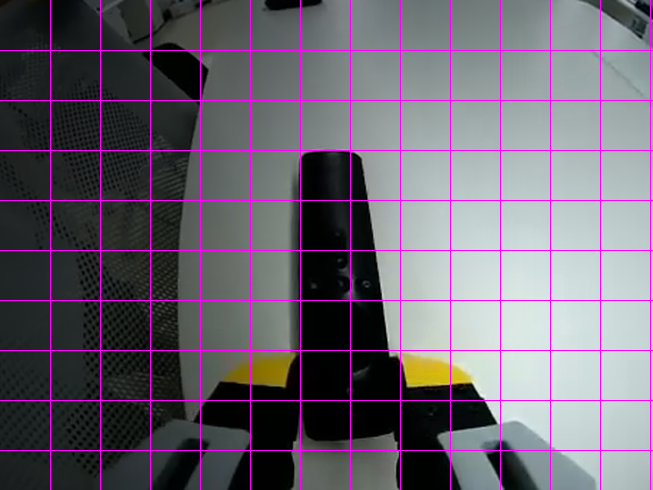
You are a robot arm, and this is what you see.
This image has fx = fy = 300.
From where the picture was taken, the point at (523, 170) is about 169 mm away.
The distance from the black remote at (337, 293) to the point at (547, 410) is 122 mm.
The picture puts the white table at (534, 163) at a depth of 171 mm.
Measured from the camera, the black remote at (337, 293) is 131 mm away.
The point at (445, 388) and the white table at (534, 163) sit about 174 mm from each other.
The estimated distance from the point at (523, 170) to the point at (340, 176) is 126 mm.
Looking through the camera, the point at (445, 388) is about 82 mm away.
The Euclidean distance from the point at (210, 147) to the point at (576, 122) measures 320 mm.
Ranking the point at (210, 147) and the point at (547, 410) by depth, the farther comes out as the point at (210, 147).
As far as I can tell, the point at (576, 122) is 186 mm from the camera.
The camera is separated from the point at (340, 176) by 159 mm.
